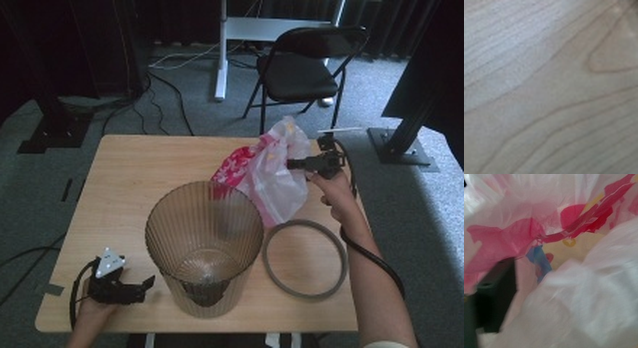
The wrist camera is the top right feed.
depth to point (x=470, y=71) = 12.4 centimetres
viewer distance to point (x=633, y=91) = 13.9 centimetres
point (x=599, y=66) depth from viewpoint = 14.0 centimetres
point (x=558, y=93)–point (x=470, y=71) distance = 3.0 centimetres
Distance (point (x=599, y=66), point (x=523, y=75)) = 2.8 centimetres
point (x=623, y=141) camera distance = 12.9 centimetres
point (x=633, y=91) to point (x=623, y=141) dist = 1.9 centimetres
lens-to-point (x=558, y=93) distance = 13.0 centimetres
